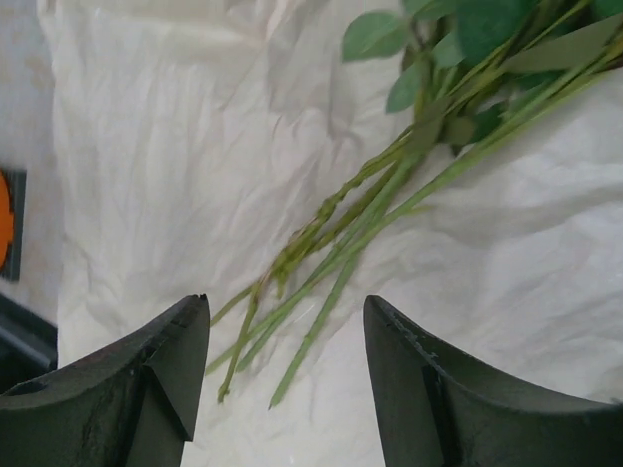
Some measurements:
After spinning the image a half circle, would the paper near (218, 122) lie right or left of centre?
a: left
b: right
b

If you were moving the paper near (218, 122) instead, would you move it left or right, as the camera sees it, to put it dead centre?
a: left
b: right
b

Which border of the image, right or left, is farther from the bouquet near (501, 57)?
a: right
b: left
b

